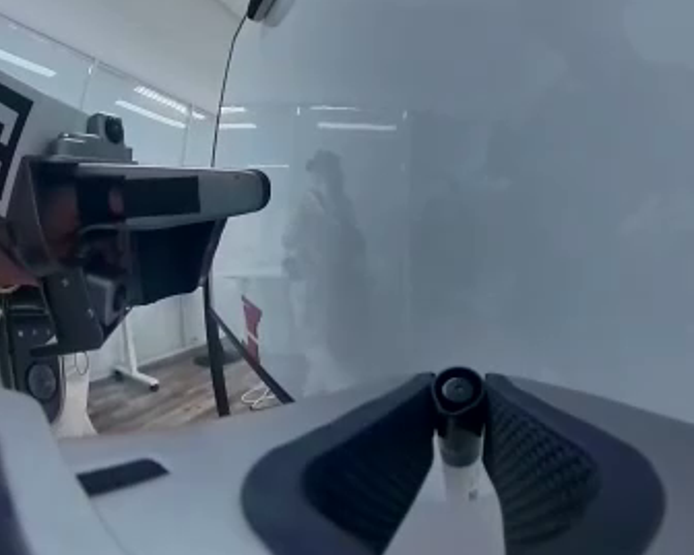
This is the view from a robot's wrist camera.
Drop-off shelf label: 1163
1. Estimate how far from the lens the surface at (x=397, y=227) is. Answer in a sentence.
The camera is 20.8 cm from the surface at (x=397, y=227).
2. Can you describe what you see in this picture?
A gripper with two dark, textured fingers holds a small cylindrical object in front of a large glossy pale panel with a faint reflection of a person, while dark equipment and a wood-look floor are visible on the left.
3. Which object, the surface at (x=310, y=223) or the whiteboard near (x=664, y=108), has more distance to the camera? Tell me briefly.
Looks like the surface at (x=310, y=223).
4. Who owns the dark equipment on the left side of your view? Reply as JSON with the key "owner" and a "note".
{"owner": null, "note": "The photo can't show who owns the equipment, so I can't tell."}
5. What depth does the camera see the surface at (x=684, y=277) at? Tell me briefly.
Close to 6.7 cm.
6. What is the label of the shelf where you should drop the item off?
Shelf label 1163
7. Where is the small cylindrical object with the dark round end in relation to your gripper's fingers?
It is between the two dark fingers of the gripper.
